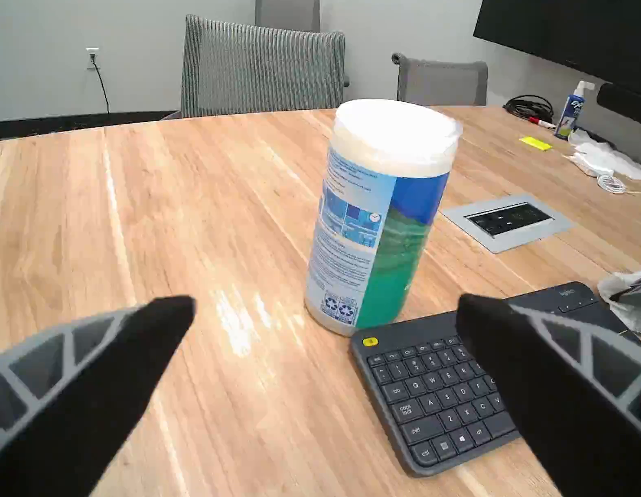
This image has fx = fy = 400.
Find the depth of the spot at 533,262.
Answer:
22 inches
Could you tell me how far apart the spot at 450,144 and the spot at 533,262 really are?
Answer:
14 inches
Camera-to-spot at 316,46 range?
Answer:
41 inches
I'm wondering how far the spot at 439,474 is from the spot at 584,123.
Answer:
56 inches
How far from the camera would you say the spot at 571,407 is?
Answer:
3 inches
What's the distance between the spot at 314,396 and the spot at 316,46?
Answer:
39 inches
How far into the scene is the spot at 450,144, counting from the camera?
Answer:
11 inches
